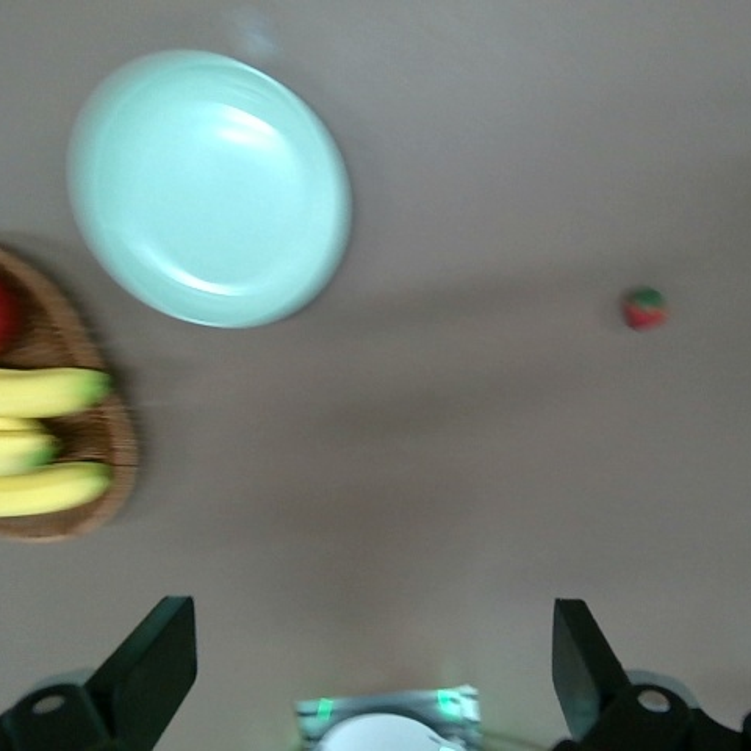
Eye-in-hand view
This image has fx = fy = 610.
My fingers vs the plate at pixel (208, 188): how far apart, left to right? Left 6.0 inches
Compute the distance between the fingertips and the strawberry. 16.3 inches
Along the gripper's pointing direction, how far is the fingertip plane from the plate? 12.9 inches
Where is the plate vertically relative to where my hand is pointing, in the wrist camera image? Up 7.3 inches
